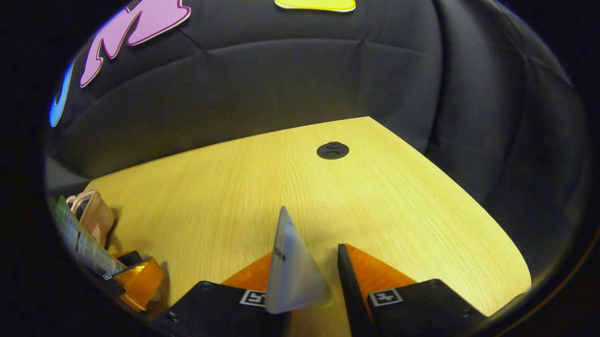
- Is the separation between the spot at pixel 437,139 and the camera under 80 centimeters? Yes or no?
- Yes
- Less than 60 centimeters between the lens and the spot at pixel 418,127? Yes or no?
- Yes
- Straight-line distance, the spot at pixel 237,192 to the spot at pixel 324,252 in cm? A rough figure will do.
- Roughly 16 centimeters
